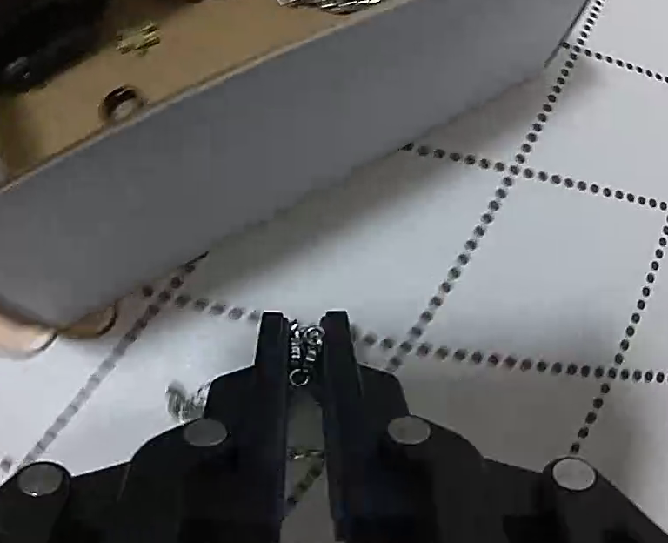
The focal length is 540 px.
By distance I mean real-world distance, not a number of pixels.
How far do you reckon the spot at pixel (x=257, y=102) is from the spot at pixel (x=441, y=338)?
About 8.1 centimeters
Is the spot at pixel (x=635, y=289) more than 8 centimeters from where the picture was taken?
Yep
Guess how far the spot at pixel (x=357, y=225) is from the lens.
About 14.4 centimeters
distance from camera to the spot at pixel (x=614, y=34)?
About 17.5 centimeters
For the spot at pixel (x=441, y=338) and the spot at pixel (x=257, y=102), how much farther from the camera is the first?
About 5.2 centimeters
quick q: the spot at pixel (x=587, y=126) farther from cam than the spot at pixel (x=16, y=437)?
Yep
